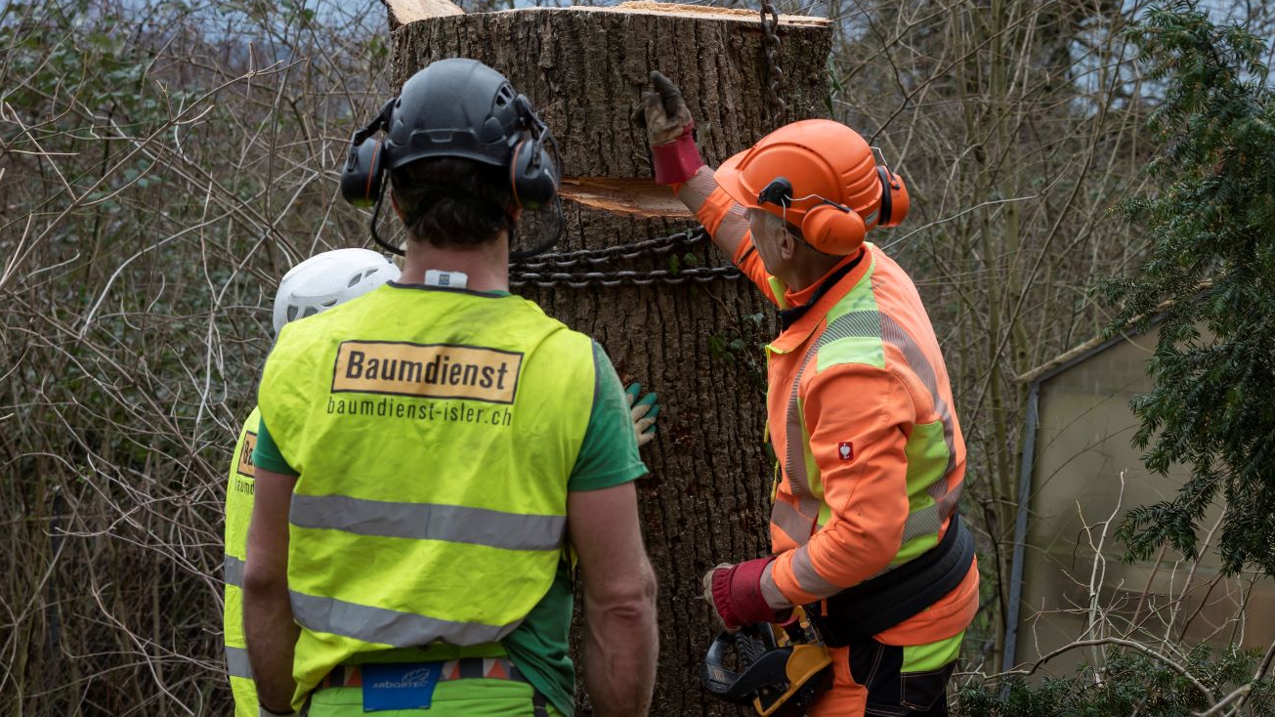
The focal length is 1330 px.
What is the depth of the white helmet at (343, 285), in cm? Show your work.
Opposite edges: (272, 324), (397, 266)
True span ~ 35.1 cm
Apparent span = sqrt((397 - 272)**2 + (324 - 266)**2) = 138 px
Distance = focal length * true span / apparent span = 1330 * 35.1 / 138 = 338.3 cm
